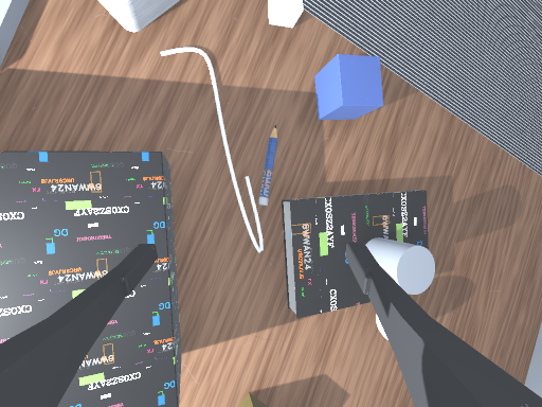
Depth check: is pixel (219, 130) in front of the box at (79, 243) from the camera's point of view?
no
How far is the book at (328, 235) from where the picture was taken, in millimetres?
303 millimetres
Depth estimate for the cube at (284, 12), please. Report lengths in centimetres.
28.6 centimetres
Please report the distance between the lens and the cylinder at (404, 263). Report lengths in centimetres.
26.5 centimetres
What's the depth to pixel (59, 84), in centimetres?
24.5 centimetres
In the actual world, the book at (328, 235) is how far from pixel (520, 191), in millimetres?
398 millimetres
